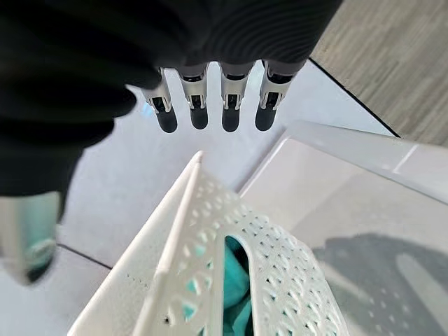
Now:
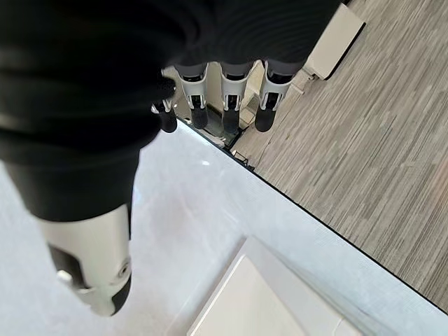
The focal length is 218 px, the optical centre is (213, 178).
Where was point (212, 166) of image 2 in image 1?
hidden
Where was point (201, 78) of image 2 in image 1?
on the gripper
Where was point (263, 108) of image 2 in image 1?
on the gripper
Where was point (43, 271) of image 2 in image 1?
[113, 153]
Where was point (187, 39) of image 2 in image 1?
on the gripper
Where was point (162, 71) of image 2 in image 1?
on the gripper
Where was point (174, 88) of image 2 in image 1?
on the gripper
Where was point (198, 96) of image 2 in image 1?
on the gripper
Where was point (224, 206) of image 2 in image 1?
hidden
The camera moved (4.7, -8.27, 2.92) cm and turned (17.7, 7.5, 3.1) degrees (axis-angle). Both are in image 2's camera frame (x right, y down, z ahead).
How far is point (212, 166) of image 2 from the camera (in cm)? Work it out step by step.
Match in image 1: hidden, so can't triangulate
Depth ≈ 50.2 cm
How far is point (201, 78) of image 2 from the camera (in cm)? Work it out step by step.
Match in image 1: it moves with the camera, so can't triangulate
Depth ≈ 14.1 cm
